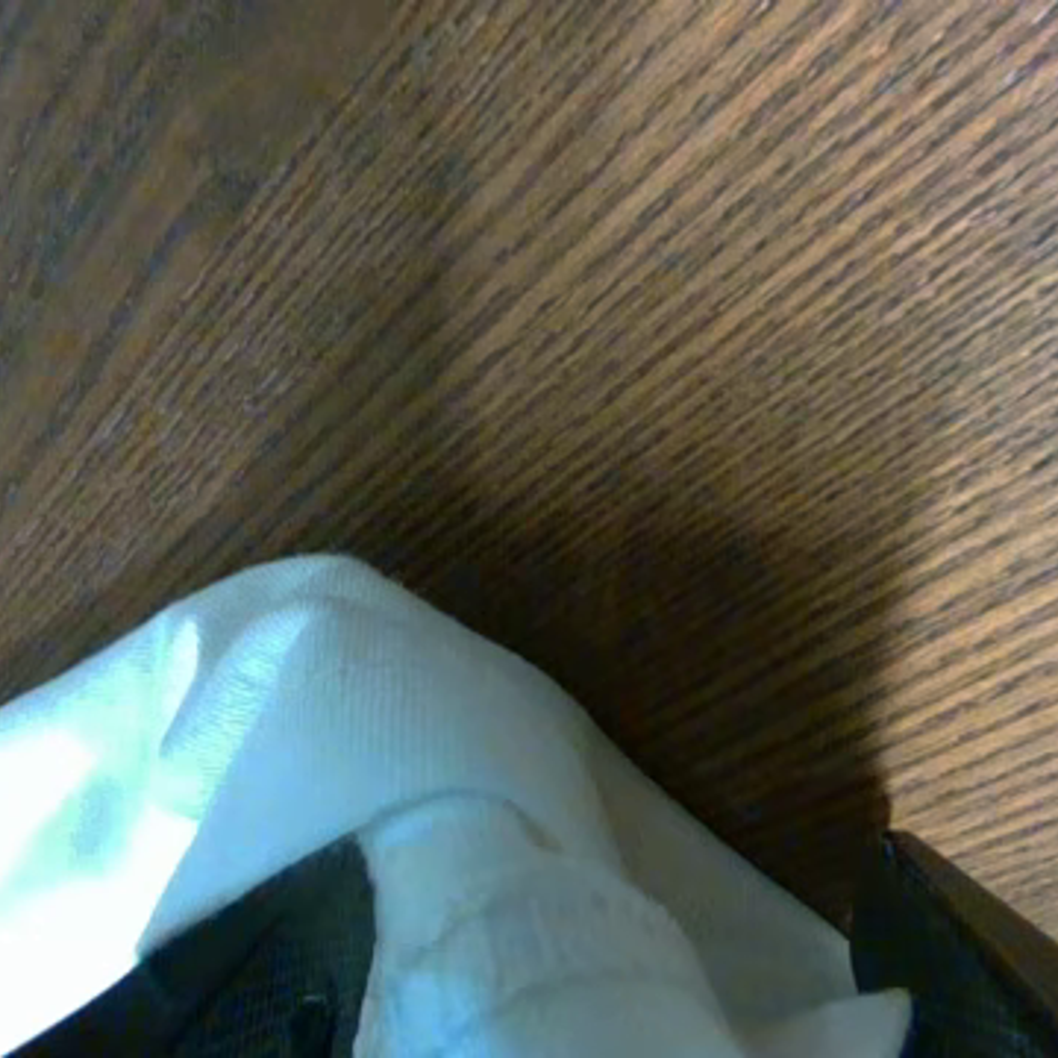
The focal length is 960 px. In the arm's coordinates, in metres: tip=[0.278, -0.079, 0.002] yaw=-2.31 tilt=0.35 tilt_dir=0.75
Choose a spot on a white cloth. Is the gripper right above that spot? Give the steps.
White cloth: at (304, 715)
Where the gripper would land: (609, 875)
Gap right in the picture ≈ -0.034 m
Gap up in the picture ≈ 0.011 m
Picture right, in the arm's axes = (cos(yaw), sin(yaw)) = (cos(-2.31), sin(-2.31)) = (-0.674, -0.739)
Picture up, in the arm's axes = (-sin(yaw), cos(yaw)) = (0.739, -0.674)
Move = gap right * picture right + gap up * picture up = -0.034 * (-0.674, -0.739) + 0.011 * (0.739, -0.674) = (0.031, 0.018) m
Goal = tip + move = (0.278, -0.079) + (0.031, 0.018) = (0.309, -0.061) m
Length of the move = sqrt(0.031^2 + 0.018^2) = 0.036 m
Lined up (within 0.02 m)? 0.036 >= 0.02, so no
